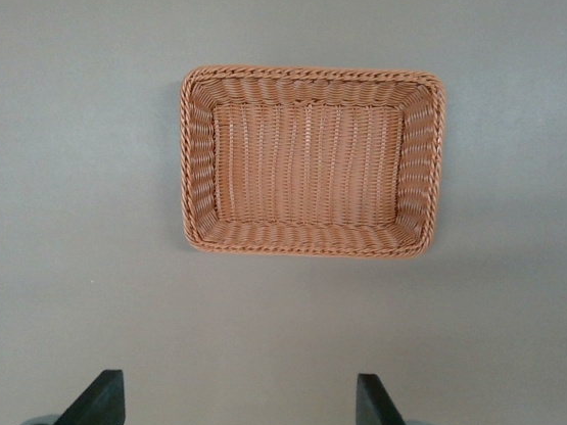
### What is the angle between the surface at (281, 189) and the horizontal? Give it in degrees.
0 deg.

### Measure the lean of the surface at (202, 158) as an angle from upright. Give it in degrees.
23 deg.

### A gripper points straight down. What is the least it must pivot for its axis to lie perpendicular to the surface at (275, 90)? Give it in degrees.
66 deg.

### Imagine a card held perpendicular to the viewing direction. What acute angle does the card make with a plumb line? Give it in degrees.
83 deg.

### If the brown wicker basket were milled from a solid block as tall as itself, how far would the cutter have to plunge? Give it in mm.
62 millimetres.

